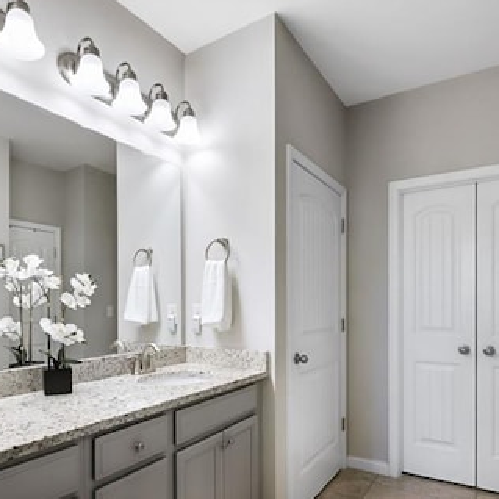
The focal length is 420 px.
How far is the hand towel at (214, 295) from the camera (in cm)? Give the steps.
Endpoints: (216, 259), (216, 331)
Real span ≈ 37.5 cm
Span in pixels = 331 - 259 = 72 px
Depth = focal length * real span / span in pixels = 420 * 37.5 / 72 = 218.8 cm
